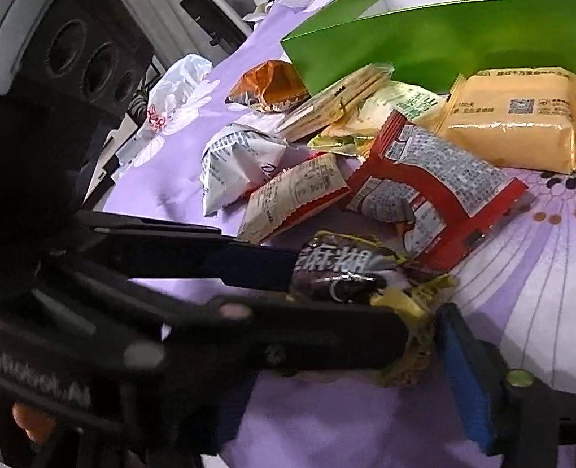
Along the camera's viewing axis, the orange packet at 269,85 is 0.294 m out.
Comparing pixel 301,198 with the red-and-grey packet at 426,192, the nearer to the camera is the red-and-grey packet at 426,192.
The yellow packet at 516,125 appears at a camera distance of 0.132 m.
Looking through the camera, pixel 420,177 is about 0.141 m away.
